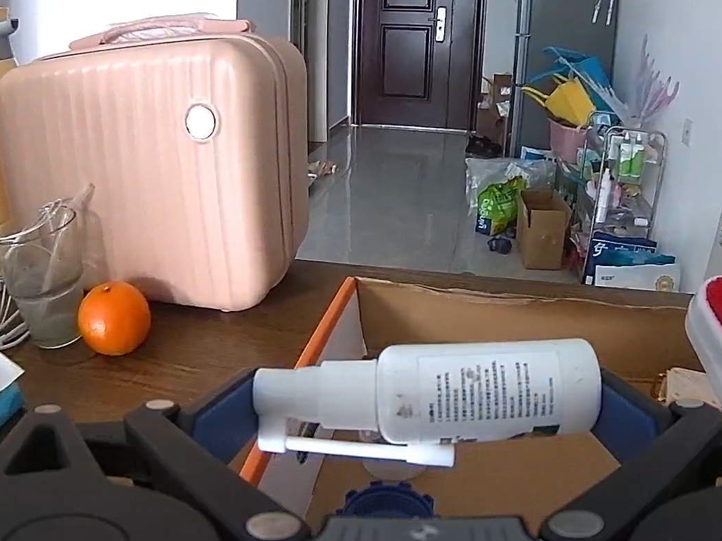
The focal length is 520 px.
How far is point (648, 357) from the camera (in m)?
0.370
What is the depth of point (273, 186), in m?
0.408
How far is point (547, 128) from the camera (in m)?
2.789
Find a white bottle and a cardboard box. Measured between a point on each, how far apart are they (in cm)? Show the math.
White bottle: at (427, 397), depth ≈ 12.6 cm
Cardboard box: at (542, 213), depth ≈ 215.2 cm
Gap in the image plane ≈ 52.5 cm
Depth gap = 215.2 − 12.6 = 202.6 cm
Distance = √(gap in the image plane² + depth gap²) = √(52.5² + 202.6²) = 209.3 cm
